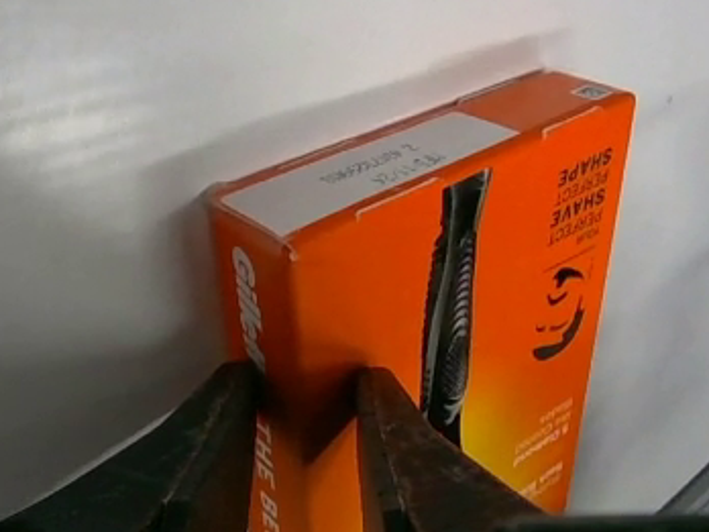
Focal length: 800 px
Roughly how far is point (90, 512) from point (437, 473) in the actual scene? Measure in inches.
~1.5 in
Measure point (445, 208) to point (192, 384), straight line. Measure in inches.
~2.2 in
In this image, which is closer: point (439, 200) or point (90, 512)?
point (90, 512)
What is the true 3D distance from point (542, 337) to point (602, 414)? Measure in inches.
~5.6 in
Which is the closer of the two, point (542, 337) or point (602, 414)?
point (542, 337)
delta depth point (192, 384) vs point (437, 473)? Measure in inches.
~2.3 in
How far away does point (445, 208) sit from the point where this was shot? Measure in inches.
~5.5 in
